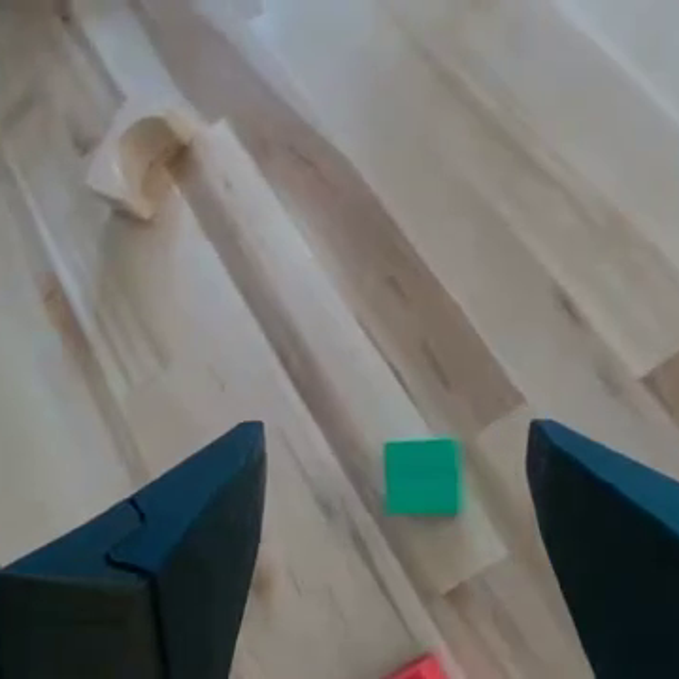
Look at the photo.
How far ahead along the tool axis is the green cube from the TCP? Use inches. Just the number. 4.7
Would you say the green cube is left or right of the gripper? right
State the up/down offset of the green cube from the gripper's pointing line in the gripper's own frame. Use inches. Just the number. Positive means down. +3.3
